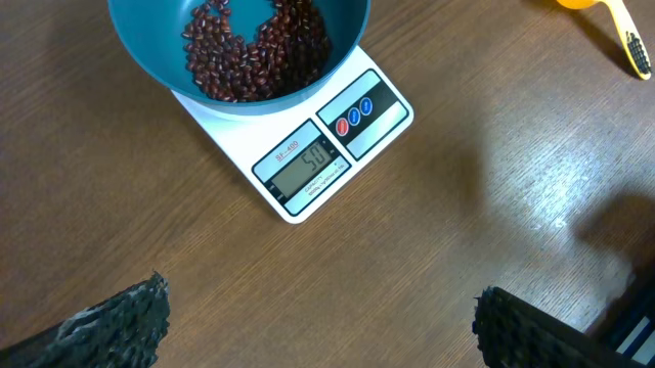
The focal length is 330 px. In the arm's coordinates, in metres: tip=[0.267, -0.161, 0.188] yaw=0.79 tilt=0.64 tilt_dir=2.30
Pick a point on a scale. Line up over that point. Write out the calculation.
Scale: pixel (299, 148)
Where the gripper would land: (315, 264)
Error right in the picture ≈ -0.017 m
Error up in the picture ≈ 0.098 m
Picture right, in the arm's axes = (cos(yaw), sin(yaw)) = (cos(0.79), sin(0.79)) = (0.704, 0.710)
Picture up, in the arm's axes = (-sin(yaw), cos(yaw)) = (-0.710, 0.704)
Move = error right · picture right + error up · picture up = -0.017 · (0.704, 0.710) + 0.098 · (-0.710, 0.704) = (-0.082, 0.057) m
New position = tip + move = (0.267, -0.161) + (-0.082, 0.057) = (0.185, -0.104) m
Distance to move = √((-0.082)² + 0.057²) = 0.100 m
Lined up already (within 0.02 m)? 0.100 ≥ 0.02, so no
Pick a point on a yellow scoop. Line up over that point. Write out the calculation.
Yellow scoop: pixel (630, 40)
Where the gripper would land: (315, 264)
Error right in the picture ≈ 0.312 m
Error up in the picture ≈ 0.223 m
Picture right, in the arm's axes = (cos(yaw), sin(yaw)) = (cos(0.79), sin(0.79)) = (0.704, 0.710)
Picture up, in the arm's axes = (-sin(yaw), cos(yaw)) = (-0.710, 0.704)
Move = error right · picture right + error up · picture up = 0.312 · (0.704, 0.710) + 0.223 · (-0.710, 0.704) = (0.061, 0.379) m
New position = tip + move = (0.267, -0.161) + (0.061, 0.379) = (0.328, 0.218) m
Distance to move = √(0.061² + 0.379²) = 0.384 m
Lined up already (within 0.02 m)? 0.384 ≥ 0.02, so no
